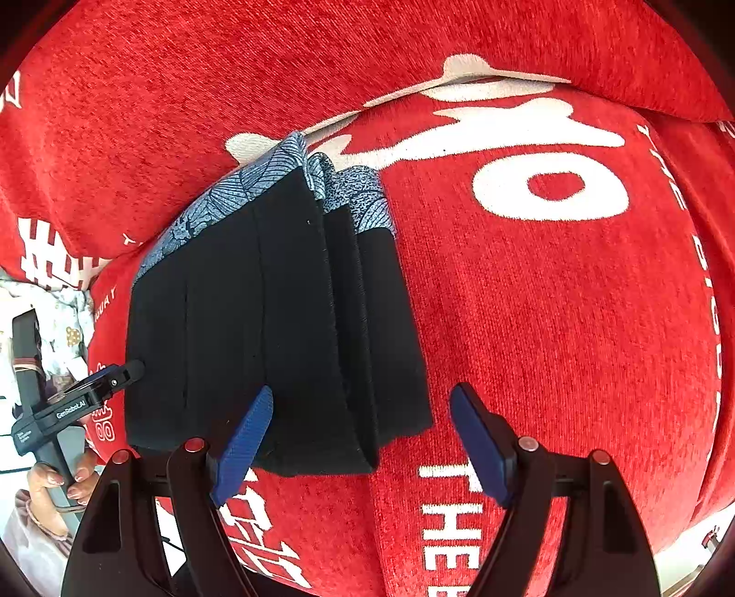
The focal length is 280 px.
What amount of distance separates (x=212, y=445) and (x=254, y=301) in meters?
0.092

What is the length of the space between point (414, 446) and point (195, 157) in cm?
29.4

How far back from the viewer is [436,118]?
7.21 inches

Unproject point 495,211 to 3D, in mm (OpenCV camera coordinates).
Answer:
(84, -63, 157)

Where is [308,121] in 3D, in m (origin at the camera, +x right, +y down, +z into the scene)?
(-0.046, -0.161, 0.196)

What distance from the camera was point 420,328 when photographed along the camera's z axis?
163 millimetres

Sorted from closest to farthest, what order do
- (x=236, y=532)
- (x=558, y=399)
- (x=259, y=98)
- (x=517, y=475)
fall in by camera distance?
(x=517, y=475)
(x=558, y=399)
(x=259, y=98)
(x=236, y=532)

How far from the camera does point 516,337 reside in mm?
141

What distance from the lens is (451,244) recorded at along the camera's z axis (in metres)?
0.164

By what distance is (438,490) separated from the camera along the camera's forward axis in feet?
0.471

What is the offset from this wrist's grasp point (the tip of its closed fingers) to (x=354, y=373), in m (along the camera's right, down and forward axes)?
(-0.005, -0.009, -0.004)

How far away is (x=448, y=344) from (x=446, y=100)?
203 millimetres

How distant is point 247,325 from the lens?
0.147 m

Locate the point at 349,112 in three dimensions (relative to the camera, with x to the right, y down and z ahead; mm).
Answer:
(-11, -170, 197)

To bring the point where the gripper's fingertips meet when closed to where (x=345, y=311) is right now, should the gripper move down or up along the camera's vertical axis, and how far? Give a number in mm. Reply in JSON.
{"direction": "up", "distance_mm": 37}

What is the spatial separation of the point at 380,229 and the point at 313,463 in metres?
0.125

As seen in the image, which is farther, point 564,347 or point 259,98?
point 259,98

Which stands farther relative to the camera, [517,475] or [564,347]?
[564,347]

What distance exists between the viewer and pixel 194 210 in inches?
7.07

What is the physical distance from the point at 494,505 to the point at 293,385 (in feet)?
0.460

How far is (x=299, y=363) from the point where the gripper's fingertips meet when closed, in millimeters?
33

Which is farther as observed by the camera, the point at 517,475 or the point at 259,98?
the point at 259,98

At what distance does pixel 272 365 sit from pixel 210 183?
0.729 ft

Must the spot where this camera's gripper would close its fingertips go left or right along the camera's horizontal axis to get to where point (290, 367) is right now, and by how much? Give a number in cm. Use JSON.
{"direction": "left", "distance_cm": 3.6}

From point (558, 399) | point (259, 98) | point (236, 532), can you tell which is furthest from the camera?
point (236, 532)

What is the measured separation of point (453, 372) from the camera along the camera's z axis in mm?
152

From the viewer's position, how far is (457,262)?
16.1 centimetres
